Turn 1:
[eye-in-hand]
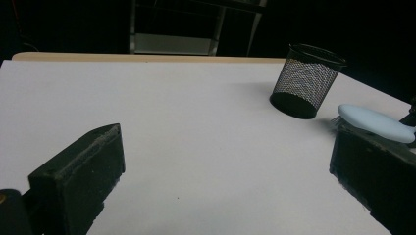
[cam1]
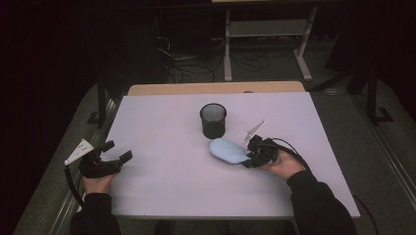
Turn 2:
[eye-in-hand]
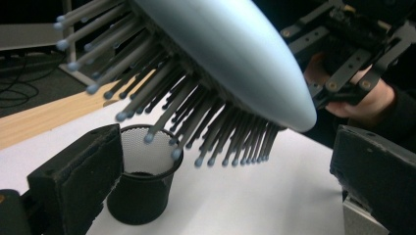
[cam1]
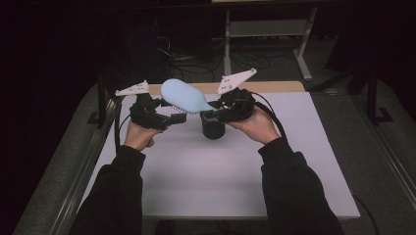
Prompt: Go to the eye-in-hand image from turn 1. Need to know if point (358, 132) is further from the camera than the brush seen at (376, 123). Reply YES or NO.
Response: NO

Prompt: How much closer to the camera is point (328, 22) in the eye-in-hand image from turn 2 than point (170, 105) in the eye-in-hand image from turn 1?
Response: 0.138 m

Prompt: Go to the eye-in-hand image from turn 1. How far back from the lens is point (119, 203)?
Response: 0.164 m

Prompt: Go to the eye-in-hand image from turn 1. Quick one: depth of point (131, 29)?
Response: 1.494 m

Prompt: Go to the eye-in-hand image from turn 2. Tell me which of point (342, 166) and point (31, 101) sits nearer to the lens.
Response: point (342, 166)

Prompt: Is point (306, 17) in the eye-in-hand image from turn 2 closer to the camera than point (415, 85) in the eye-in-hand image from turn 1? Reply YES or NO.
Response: YES

